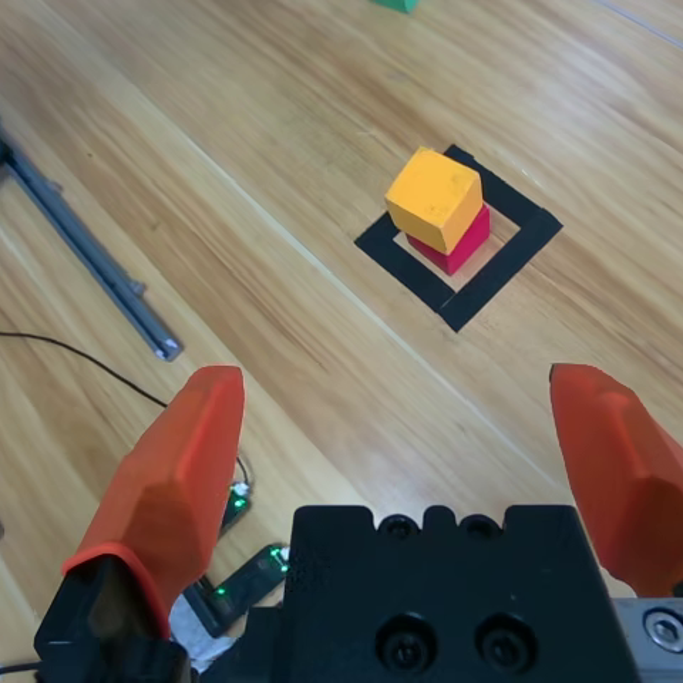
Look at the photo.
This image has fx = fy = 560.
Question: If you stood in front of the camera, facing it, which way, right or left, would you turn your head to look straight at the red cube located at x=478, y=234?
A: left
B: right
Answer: A: left

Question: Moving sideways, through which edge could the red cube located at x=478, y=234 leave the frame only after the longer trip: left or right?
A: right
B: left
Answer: B: left

